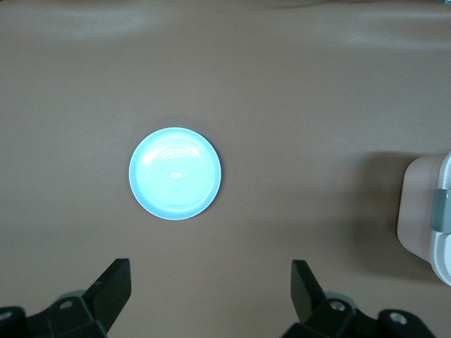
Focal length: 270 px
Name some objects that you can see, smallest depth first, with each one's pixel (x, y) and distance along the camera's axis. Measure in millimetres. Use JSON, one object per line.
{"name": "white plastic container", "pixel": [424, 225], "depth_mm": 454}
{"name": "light blue plate", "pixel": [175, 173], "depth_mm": 559}

